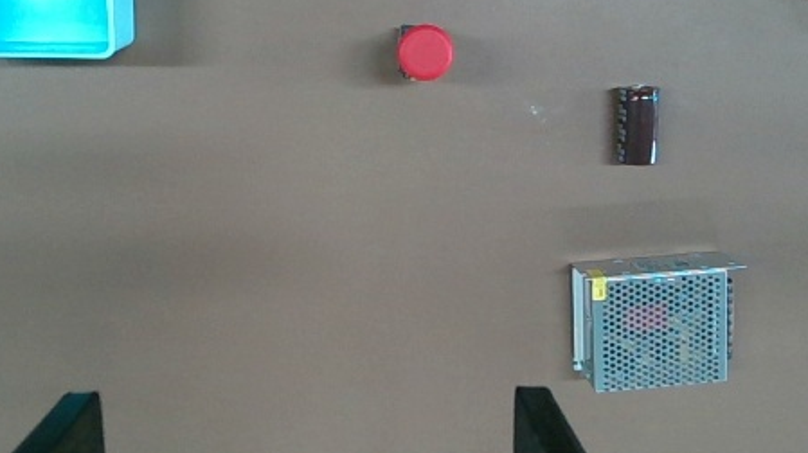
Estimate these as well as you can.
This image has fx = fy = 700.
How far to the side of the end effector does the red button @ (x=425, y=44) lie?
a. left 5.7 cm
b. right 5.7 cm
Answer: b
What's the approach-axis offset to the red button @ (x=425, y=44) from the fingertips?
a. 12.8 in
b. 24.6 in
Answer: a
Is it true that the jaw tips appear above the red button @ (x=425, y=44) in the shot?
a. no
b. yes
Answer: a
